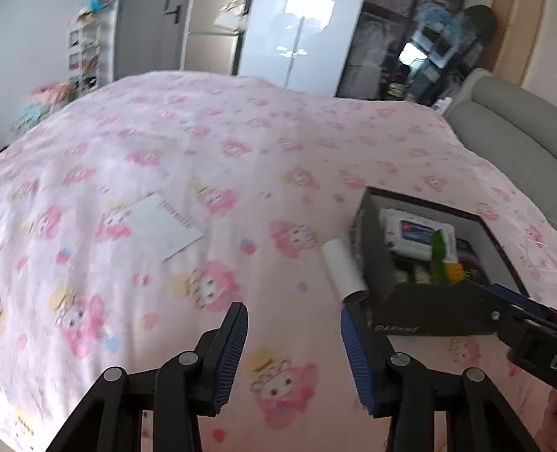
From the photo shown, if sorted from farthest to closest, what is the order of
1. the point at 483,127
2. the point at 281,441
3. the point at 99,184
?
the point at 483,127 → the point at 99,184 → the point at 281,441

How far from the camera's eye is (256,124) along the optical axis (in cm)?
77.8

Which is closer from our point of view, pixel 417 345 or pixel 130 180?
pixel 417 345

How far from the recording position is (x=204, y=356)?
7.7 centimetres

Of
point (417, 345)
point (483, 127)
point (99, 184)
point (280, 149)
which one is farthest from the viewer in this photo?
point (483, 127)

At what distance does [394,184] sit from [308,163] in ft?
0.838

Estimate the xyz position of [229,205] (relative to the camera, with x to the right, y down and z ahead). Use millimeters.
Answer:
(-89, -38, 476)

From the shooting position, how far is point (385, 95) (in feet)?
5.972

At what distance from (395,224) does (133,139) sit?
2.142 ft

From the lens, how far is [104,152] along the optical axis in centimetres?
52.1

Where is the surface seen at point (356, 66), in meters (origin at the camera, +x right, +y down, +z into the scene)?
(0.582, -1.253, 1.693)

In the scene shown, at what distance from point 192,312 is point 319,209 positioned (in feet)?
1.059

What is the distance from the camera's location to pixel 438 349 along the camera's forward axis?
1.071 ft

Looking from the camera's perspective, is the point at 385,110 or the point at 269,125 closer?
the point at 269,125

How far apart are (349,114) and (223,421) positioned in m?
1.212

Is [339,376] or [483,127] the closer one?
[339,376]

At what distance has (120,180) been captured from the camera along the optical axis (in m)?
0.450

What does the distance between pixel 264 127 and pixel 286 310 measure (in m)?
0.602

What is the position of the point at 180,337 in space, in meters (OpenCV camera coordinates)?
(-0.117, 0.129, 0.274)

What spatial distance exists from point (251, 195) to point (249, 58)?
1.742m

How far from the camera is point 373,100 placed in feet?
6.078

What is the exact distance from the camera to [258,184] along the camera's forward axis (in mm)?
543

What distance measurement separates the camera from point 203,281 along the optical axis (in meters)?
0.342
